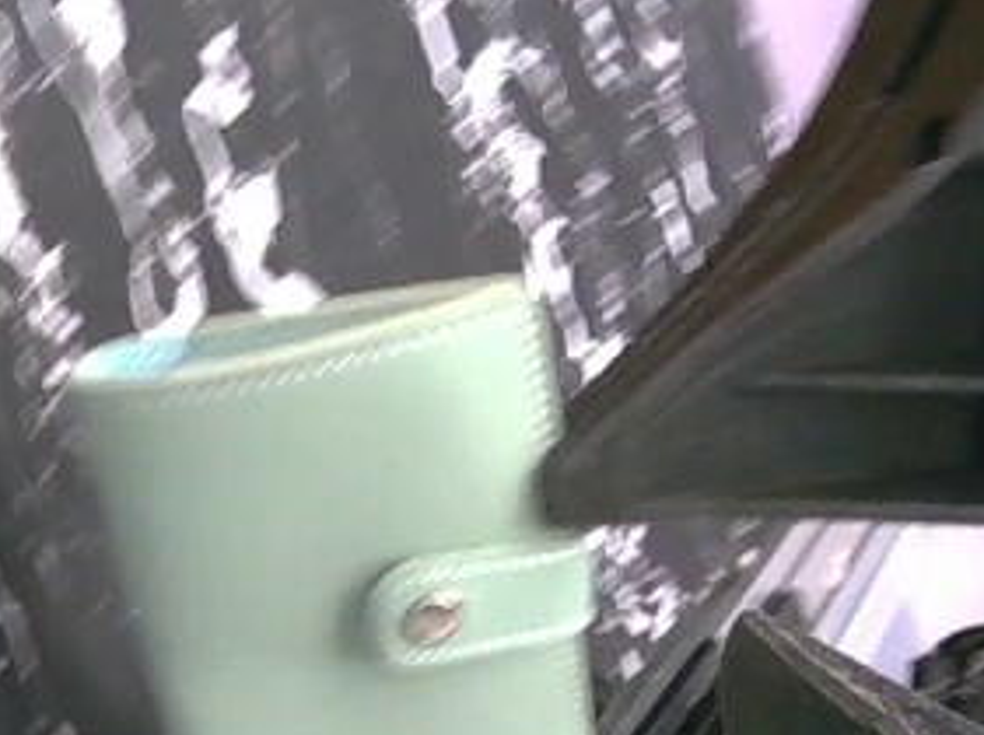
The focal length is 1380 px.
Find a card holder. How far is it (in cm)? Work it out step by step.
Pixel: (358, 600)
Edges: (134, 614), (544, 519)
Apparent span = √((544 − 134)² + (614 − 519)²) = 421 px
Real span ≈ 6.9 cm
Depth = focal length × real span ÷ apparent span = 1380 × 6.9 ÷ 421 = 22.6 cm
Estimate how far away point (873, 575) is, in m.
0.683
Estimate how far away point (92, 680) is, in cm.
29.2
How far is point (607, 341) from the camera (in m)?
0.491
